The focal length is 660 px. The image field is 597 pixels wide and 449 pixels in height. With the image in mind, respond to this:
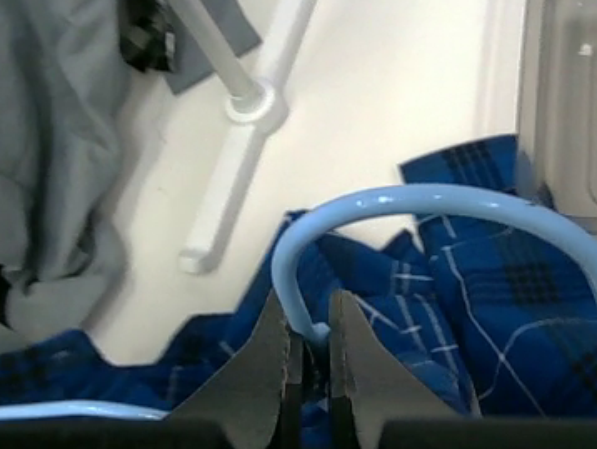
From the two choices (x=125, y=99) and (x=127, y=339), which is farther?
(x=125, y=99)

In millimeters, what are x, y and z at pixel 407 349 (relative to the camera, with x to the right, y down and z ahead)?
(80, 91, 473)

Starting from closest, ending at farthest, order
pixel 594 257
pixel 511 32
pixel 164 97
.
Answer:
pixel 594 257, pixel 511 32, pixel 164 97

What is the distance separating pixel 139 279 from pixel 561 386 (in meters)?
0.398

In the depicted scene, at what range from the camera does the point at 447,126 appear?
0.616 m

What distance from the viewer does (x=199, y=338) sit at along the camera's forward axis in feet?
1.874

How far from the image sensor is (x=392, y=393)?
0.088 m

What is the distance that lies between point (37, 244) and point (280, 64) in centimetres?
30.3

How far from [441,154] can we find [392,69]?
0.432 ft

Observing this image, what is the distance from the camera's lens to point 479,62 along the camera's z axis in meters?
0.637

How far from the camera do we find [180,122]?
71.1cm

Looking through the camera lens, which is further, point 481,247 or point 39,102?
point 39,102

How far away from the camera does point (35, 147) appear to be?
0.640m

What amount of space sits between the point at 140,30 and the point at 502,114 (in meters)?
0.425

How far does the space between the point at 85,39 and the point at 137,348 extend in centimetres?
29.2

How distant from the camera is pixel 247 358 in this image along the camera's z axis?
0.103m

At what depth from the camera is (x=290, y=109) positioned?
2.223ft

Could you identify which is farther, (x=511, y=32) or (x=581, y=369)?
(x=511, y=32)

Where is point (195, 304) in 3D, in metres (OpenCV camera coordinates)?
(-0.094, 0.074, 0.609)

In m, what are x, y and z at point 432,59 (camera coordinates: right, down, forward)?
(0.136, -0.167, 0.654)

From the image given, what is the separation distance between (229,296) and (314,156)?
0.160m

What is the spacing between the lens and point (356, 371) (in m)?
0.098

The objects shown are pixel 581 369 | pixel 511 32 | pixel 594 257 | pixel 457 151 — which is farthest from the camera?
pixel 511 32
